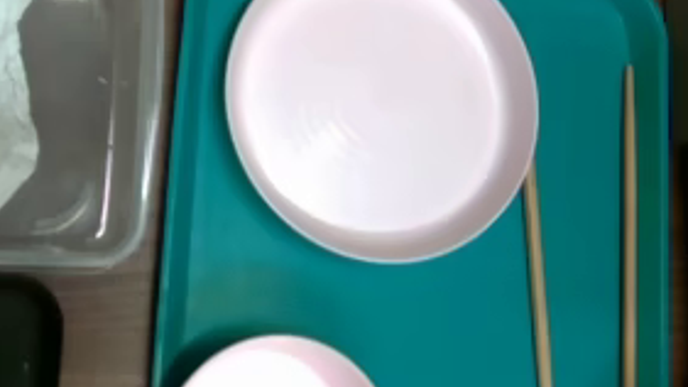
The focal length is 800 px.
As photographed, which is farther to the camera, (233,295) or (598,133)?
(598,133)

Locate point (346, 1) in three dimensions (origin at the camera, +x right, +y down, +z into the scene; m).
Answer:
(0.000, -0.115, 0.481)

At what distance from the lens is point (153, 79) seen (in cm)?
34.0

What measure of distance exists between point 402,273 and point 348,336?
0.161 ft

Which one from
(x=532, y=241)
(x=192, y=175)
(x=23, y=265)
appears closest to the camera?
(x=23, y=265)

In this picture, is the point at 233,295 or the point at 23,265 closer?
the point at 23,265

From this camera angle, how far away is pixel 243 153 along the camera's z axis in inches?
17.27

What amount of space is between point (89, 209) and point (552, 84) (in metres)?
0.295

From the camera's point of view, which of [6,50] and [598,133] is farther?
[598,133]

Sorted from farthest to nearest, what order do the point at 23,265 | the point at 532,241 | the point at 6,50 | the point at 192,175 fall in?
the point at 532,241 → the point at 192,175 → the point at 6,50 → the point at 23,265

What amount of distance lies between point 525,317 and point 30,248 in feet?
0.958

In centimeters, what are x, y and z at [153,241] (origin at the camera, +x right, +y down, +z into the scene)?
(-10.6, 2.7, 43.5)

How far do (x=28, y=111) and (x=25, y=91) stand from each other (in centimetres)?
1.2

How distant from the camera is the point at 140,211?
38.5 cm

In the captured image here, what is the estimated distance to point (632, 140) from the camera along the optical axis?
539 mm

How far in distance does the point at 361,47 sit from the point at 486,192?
0.113 meters

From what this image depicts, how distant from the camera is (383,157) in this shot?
0.482 meters

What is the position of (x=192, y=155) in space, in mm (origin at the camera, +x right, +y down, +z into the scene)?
(-86, -21, 443)

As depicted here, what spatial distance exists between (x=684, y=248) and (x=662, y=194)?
0.131ft

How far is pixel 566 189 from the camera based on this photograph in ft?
1.720

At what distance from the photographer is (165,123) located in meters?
0.440

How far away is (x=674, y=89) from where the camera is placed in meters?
0.555

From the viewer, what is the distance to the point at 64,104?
41.9cm
